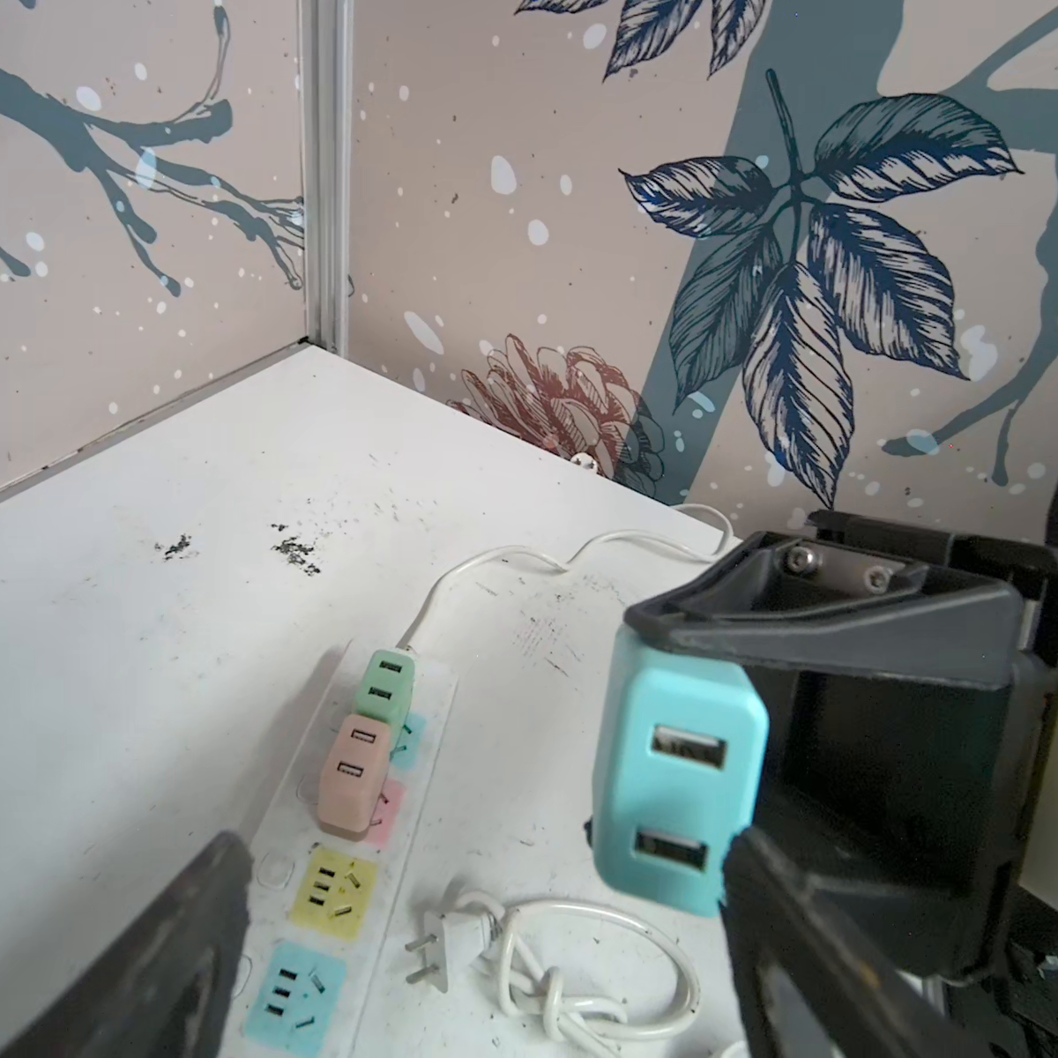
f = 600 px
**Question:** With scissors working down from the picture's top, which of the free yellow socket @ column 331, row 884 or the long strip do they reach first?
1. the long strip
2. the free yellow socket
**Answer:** 1. the long strip

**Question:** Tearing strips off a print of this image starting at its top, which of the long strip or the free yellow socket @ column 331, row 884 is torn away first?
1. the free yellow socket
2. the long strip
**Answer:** 2. the long strip

